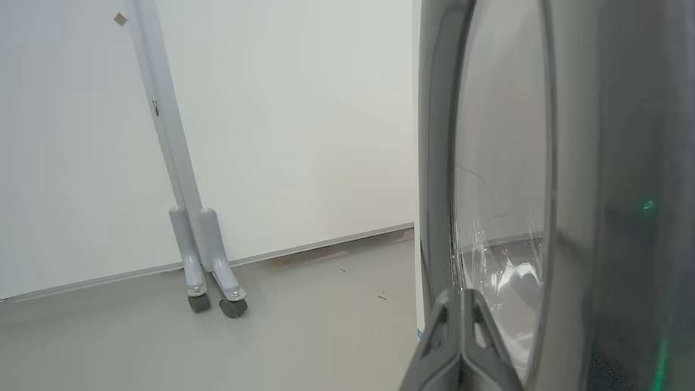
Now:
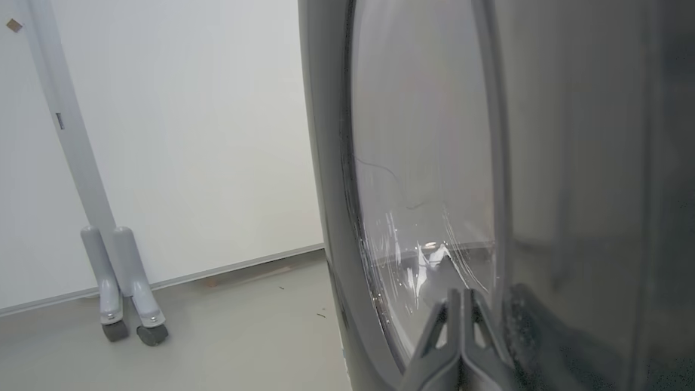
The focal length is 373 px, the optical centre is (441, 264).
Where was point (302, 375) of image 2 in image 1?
[371, 352]
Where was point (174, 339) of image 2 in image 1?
[252, 313]
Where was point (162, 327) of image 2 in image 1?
[242, 302]
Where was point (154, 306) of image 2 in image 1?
[234, 282]
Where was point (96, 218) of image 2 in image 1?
[184, 199]
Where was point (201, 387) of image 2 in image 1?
[282, 357]
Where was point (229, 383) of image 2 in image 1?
[306, 356]
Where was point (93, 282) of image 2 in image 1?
[178, 257]
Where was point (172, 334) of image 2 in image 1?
[250, 309]
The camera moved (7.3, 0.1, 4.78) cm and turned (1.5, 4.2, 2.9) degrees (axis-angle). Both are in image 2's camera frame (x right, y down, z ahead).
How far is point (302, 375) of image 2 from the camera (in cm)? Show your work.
Match in image 1: (371, 352)
Lens distortion: small
Corrected for the turn = (371, 352) rotated by (-1.5, -4.2, -2.9) degrees = (347, 368)
Parallax in x = 347 - 302 = 45 px
Pixels from centre = 347 - 441 = -94 px
Depth = (focal length · move right - pixels from centre · move ahead) / parallax = (373 · 7.3 - (-94) · 4.78) / 45 = (2722.9 - (-449.32)) / 45 = 3172.22 / 45 = 70.5 cm
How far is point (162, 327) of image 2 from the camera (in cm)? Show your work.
Match in image 1: (242, 302)
Lens distortion: small
Corrected for the turn = (242, 302) rotated by (-1.5, -4.2, -2.9) degrees = (207, 325)
Parallax in x = 207 - 162 = 45 px
Pixels from centre = 207 - 441 = -234 px
Depth = (focal length · move right - pixels from centre · move ahead) / parallax = (373 · 7.3 - (-234) · 4.78) / 45 = (2722.9 - (-1118.52)) / 45 = 3841.42 / 45 = 85.4 cm
